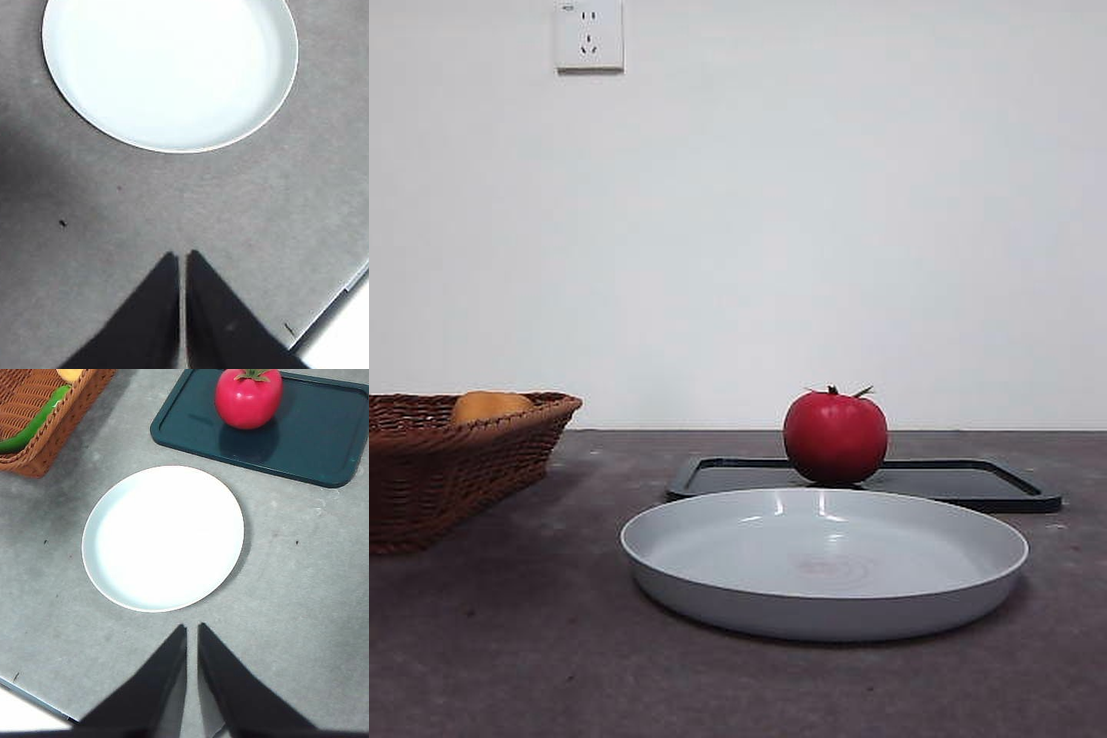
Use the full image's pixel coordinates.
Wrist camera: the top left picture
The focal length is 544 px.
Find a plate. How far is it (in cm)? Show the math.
Position in the image: (168, 39)
Edge pixels: (42, 42), (297, 42)
Span in pixels = 297 - 42 = 255 px
Physical span ≈ 18.9 cm
Depth = focal length × physical span / span in pixels = 544 × 18.9 / 255 = 40.3 cm
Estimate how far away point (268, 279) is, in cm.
36.0
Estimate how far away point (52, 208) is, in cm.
35.9
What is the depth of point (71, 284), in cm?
34.2
